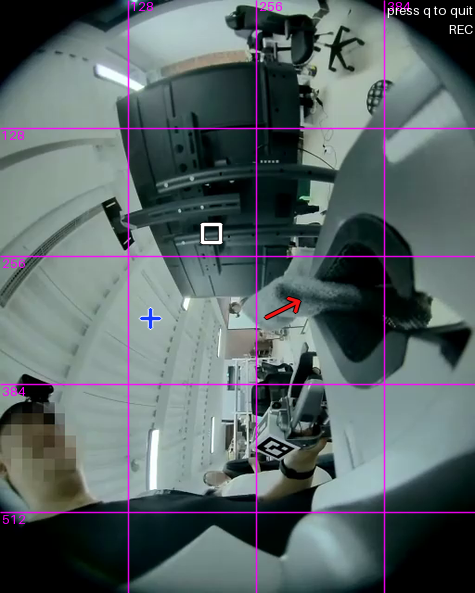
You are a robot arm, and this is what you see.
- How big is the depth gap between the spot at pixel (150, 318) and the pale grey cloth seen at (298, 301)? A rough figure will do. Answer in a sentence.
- The spot at pixel (150, 318) is farther from the camera than the pale grey cloth seen at (298, 301) by 2.16 m.
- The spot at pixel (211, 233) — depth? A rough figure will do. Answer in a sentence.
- The spot at pixel (211, 233) is at a depth of 0.50 m.
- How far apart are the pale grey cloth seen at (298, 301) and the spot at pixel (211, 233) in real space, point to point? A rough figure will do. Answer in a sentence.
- distance from the pale grey cloth seen at (298, 301) to the spot at pixel (211, 233) is roughly 0.50 m
